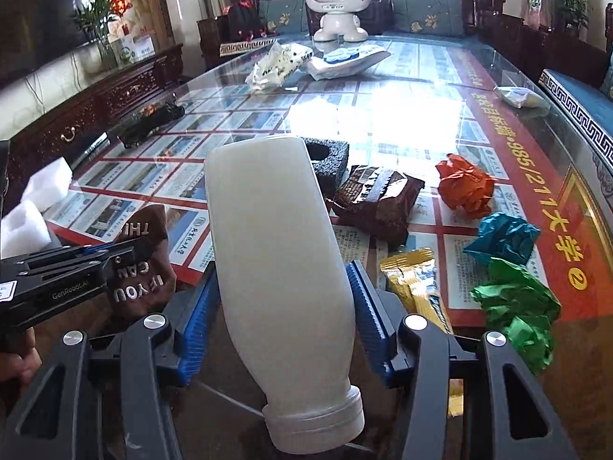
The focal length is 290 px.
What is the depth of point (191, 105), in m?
0.572
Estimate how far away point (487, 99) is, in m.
0.429
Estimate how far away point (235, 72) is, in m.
0.756
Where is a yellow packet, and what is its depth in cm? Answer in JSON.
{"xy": [415, 282], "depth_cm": 16.2}
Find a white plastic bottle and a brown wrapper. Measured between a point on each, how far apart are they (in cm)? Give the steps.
White plastic bottle: at (278, 255), depth ≈ 9.8 cm
Brown wrapper: at (377, 196), depth ≈ 22.5 cm
Gap in the image plane ≈ 8.1 cm
Depth gap = 22.5 - 9.8 = 12.7 cm
Total distance = √(gap in the image plane² + depth gap²) = √(8.1² + 12.7²) = 15.1 cm
